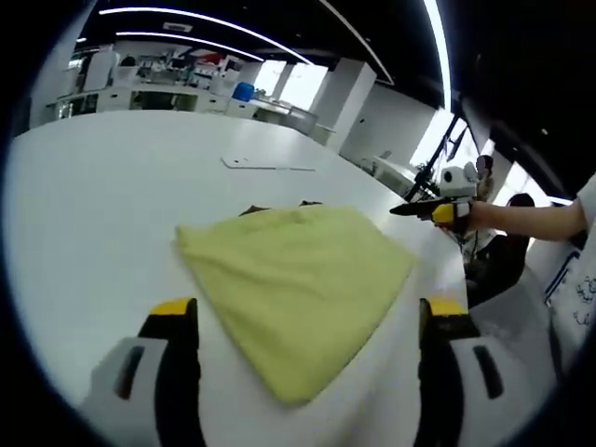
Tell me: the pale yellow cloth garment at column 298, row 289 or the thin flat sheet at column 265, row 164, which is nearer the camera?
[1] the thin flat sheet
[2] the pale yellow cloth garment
2

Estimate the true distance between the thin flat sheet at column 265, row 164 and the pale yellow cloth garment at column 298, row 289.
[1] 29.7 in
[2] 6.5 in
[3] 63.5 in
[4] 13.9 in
4

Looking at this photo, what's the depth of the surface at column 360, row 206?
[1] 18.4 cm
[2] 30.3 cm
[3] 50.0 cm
3

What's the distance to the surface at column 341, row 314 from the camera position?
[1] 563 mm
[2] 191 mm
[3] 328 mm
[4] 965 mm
2

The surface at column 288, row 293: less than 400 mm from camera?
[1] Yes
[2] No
1

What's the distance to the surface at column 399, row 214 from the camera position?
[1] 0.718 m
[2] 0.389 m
2

